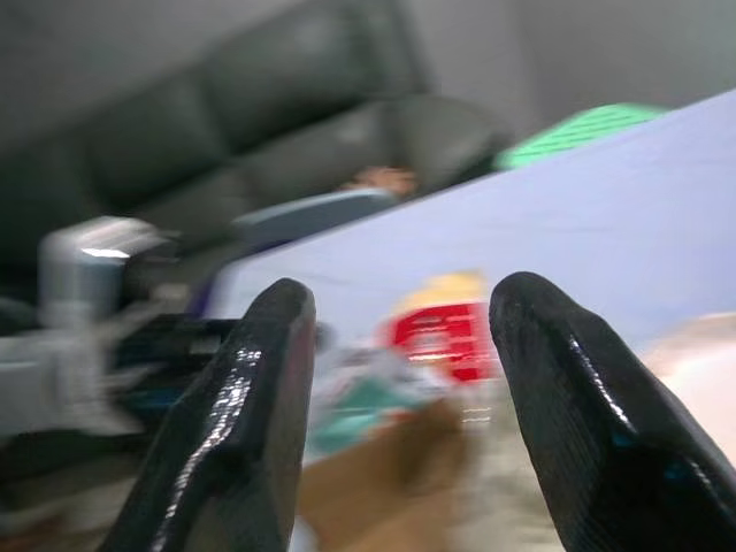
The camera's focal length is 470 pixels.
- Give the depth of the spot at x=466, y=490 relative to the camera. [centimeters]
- 23.5 cm
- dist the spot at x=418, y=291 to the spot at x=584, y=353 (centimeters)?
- 30.1 cm
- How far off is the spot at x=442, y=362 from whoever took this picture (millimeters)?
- 297 mm
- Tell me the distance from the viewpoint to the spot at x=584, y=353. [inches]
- 2.6 in
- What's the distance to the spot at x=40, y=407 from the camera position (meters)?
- 0.248 m
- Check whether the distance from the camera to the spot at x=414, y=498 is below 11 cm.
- no
